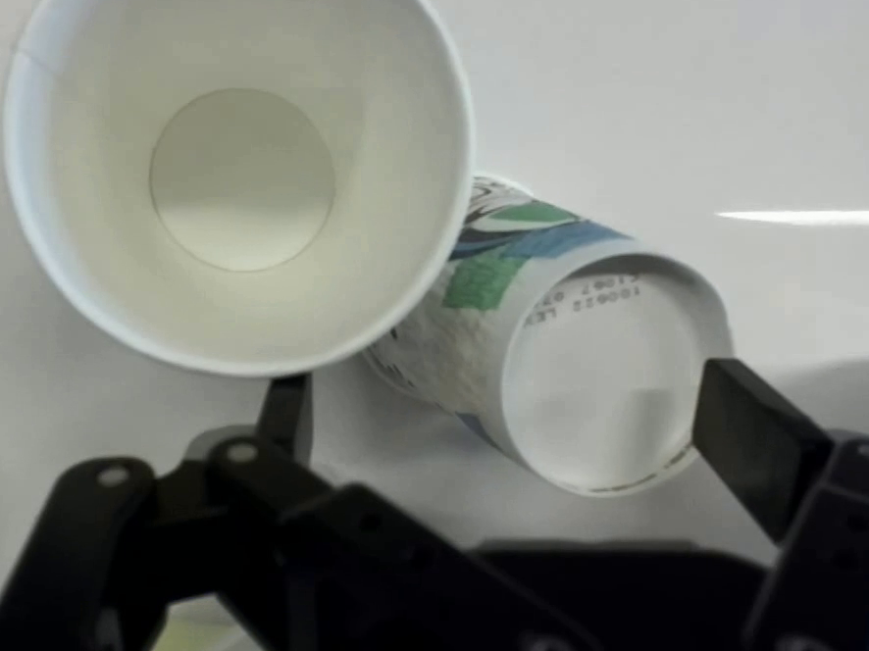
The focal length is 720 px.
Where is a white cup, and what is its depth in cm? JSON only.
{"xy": [236, 106], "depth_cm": 24.4}
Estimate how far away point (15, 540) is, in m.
0.265
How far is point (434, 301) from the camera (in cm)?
21.0
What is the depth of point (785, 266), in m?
0.306
